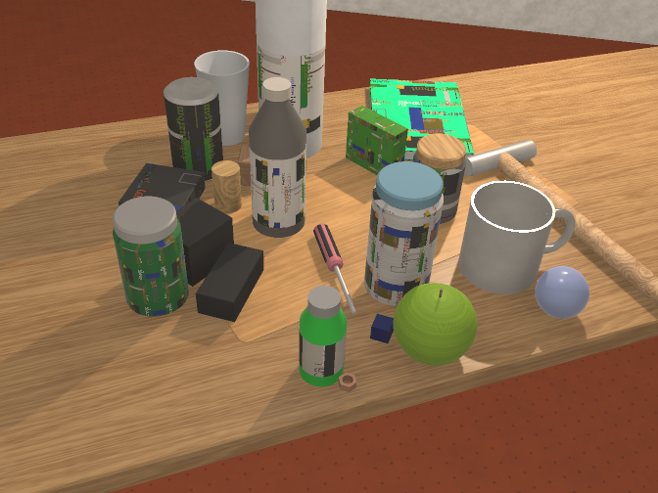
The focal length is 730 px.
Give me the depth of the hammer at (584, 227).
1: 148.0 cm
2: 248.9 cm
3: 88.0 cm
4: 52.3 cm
3
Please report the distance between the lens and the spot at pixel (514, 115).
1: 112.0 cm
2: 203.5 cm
1
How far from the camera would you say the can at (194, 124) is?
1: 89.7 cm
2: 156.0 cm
1
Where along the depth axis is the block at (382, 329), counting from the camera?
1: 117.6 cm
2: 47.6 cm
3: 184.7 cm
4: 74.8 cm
4
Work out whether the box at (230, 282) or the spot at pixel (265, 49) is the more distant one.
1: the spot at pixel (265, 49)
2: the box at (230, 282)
1
